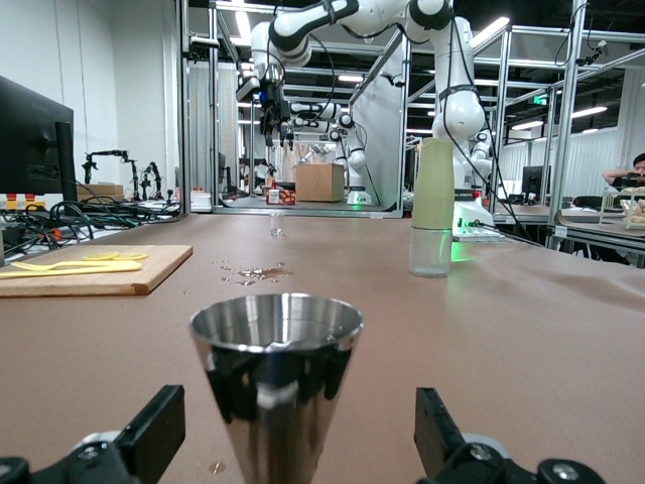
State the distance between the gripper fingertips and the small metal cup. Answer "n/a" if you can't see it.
About 0.042m.
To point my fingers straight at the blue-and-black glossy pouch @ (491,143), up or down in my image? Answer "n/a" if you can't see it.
n/a
